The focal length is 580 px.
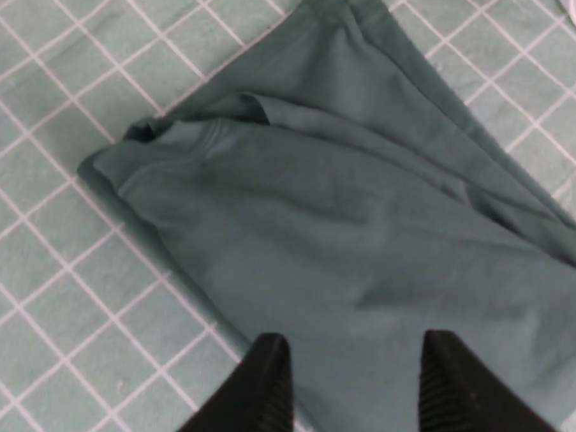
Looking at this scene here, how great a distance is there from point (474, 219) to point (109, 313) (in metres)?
0.24

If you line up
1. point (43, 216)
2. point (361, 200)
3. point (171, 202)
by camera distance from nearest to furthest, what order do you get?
1. point (171, 202)
2. point (361, 200)
3. point (43, 216)

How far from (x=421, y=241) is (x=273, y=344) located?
268 millimetres

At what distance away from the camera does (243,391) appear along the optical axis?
90 millimetres

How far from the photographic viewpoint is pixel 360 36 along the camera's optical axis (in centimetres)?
42.2

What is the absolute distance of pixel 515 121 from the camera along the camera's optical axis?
0.42 metres

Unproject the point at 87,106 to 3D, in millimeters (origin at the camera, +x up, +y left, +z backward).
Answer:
(76, 138, -419)

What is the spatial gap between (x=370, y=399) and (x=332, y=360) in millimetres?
31

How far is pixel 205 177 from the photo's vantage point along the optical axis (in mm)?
362

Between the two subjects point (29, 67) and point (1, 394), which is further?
point (29, 67)

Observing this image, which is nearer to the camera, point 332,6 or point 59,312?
point 59,312

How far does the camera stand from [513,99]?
0.42 metres

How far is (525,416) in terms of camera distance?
0.260 feet

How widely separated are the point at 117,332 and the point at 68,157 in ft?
0.41

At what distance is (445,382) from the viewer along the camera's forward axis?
94 millimetres

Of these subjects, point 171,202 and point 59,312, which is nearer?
point 171,202

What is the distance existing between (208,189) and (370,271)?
0.11 m

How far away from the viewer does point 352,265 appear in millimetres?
348

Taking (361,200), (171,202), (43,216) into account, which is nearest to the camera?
(171,202)

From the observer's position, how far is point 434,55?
42.7 cm

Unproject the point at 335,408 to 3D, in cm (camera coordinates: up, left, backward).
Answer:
(-11.2, -2.8, -33.5)

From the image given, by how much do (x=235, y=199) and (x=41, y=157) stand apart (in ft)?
0.50

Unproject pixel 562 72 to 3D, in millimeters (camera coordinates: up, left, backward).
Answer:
(109, -207, -425)
